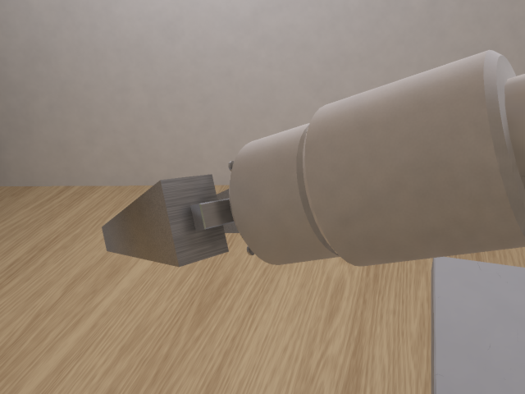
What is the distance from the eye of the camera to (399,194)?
17.4 cm

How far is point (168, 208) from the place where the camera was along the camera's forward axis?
0.21 metres

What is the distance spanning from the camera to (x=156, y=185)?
21.0 cm

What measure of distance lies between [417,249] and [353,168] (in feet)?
0.12

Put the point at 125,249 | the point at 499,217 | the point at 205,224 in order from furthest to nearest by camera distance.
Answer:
the point at 125,249 → the point at 205,224 → the point at 499,217

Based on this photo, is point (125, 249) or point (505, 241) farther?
point (125, 249)

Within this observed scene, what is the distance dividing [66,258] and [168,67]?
915 mm

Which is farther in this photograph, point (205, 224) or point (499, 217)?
point (205, 224)

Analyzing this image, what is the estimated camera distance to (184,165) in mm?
2461

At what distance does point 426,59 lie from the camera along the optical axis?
87.37 inches

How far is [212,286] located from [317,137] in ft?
5.32

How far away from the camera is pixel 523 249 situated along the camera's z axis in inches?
76.63

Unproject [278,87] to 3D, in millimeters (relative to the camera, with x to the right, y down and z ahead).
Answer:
(71, -485, 2285)

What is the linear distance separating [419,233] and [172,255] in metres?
0.10

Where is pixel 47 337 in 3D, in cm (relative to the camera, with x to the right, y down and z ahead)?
(-64.4, 42.3, 155.1)

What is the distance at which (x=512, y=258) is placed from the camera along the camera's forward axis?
1.89 metres

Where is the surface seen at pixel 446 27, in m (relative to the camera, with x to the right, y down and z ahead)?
(0.770, -0.708, 2.159)

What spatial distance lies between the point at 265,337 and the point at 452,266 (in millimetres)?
880

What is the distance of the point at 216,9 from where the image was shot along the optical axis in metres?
2.15

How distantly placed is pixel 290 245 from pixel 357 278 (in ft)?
5.36

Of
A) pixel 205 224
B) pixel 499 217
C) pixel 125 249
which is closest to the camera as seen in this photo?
pixel 499 217

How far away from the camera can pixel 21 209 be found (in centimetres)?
230.3

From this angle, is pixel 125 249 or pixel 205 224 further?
pixel 125 249
